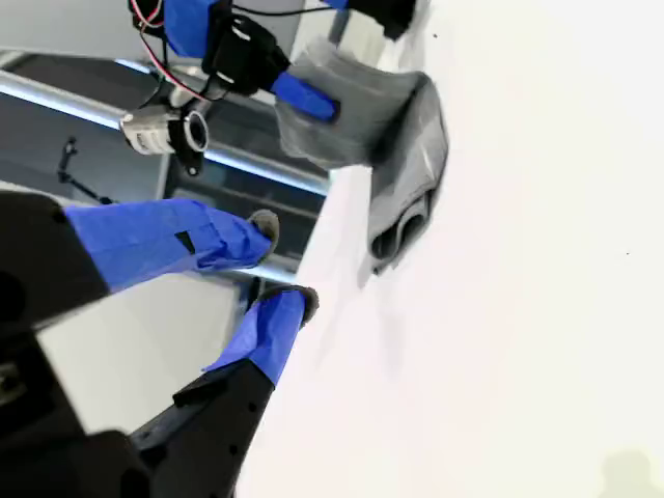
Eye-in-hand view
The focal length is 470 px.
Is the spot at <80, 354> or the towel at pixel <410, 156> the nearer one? towel at pixel <410, 156>
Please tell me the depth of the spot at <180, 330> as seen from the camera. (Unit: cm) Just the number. 107.3
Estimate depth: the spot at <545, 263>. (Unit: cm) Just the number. 20.5
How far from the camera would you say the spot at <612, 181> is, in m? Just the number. 0.182
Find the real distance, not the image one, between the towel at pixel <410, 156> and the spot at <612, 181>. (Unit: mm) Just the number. 203
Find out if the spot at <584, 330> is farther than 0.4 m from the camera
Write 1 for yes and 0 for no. 0
